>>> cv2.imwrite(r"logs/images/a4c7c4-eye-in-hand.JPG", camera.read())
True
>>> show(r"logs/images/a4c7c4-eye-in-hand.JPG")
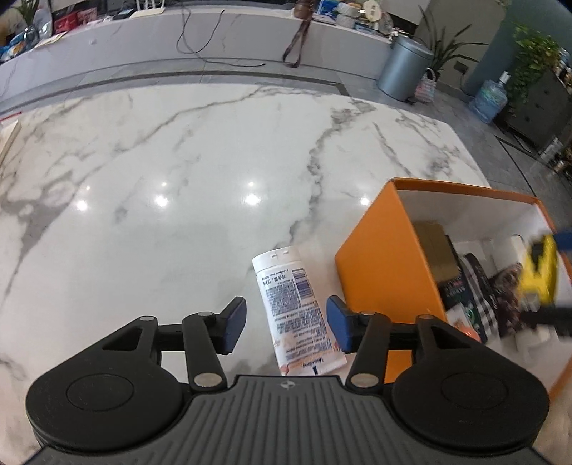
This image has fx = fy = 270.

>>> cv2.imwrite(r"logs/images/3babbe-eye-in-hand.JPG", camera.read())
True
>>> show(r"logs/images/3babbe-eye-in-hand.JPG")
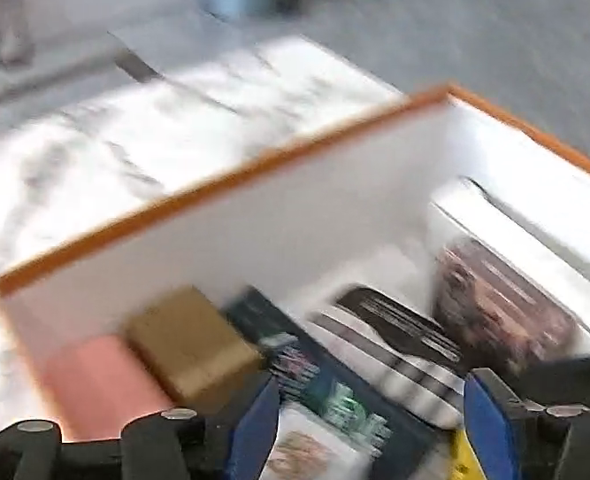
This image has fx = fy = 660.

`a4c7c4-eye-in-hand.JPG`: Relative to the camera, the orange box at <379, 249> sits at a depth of 18.9 cm.
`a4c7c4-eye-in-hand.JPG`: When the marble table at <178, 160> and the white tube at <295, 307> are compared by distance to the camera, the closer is the white tube.
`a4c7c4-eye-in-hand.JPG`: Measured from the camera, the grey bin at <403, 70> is 127.6 cm away.
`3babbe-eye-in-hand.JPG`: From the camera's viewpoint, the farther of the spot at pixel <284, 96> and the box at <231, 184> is the spot at pixel <284, 96>.
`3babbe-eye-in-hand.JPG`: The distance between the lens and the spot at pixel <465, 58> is 159.5 cm.
